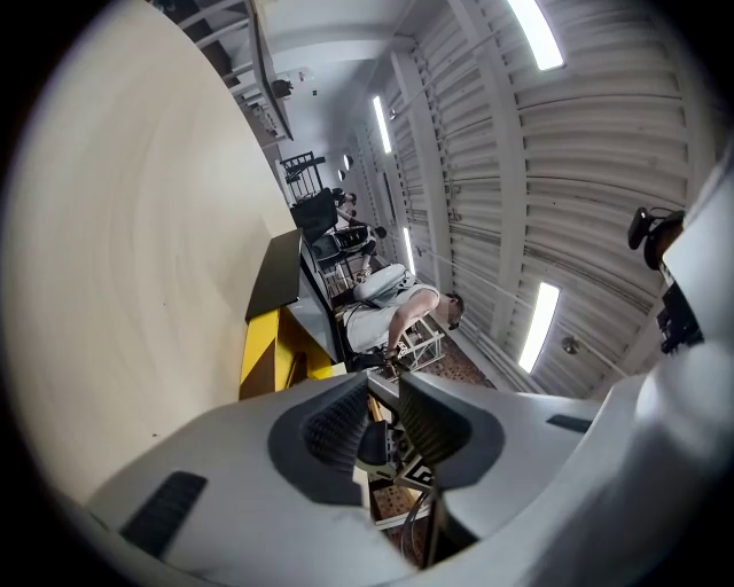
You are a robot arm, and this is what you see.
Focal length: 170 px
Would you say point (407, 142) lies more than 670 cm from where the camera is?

No.

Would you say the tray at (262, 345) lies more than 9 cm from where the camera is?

Yes.

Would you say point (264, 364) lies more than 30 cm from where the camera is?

No.

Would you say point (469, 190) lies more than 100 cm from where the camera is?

Yes.

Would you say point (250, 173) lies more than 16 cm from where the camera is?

Yes.

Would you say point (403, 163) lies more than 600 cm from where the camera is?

No.

